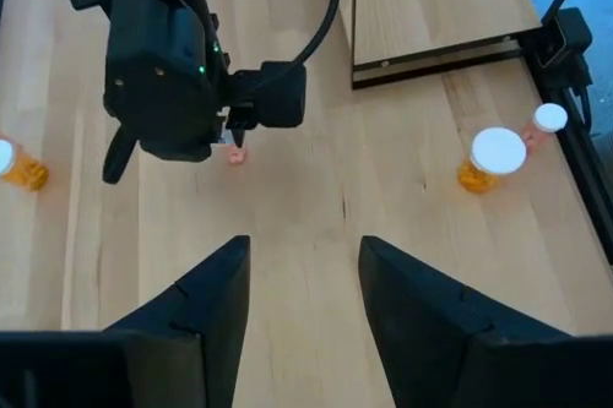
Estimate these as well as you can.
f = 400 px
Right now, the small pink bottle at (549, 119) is 36 cm from the gripper tips.
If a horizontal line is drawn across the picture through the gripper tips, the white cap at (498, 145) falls above it.
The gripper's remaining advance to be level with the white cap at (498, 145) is 26 cm.
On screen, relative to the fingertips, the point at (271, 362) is lower.
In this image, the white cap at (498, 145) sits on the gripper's right.
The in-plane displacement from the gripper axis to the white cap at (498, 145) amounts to 20 cm right and 3 cm down.
